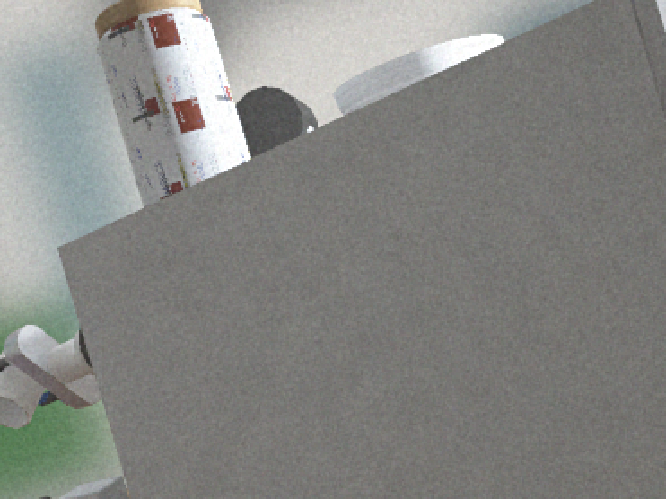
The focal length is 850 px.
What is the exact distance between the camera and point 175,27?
605 mm

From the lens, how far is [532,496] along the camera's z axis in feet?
1.362

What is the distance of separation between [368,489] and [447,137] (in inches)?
8.28

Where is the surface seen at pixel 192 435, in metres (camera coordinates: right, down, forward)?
(-0.099, 0.132, 0.596)

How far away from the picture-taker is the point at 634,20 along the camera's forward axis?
0.341m

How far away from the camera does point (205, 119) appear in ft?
1.986

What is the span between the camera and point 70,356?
1095 millimetres

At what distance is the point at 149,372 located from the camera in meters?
0.618

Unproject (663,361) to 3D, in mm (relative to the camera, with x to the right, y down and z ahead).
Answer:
(137, 47, 359)

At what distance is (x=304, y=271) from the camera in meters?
0.490

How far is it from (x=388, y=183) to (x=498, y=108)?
2.90 inches

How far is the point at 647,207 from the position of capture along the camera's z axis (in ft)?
1.154
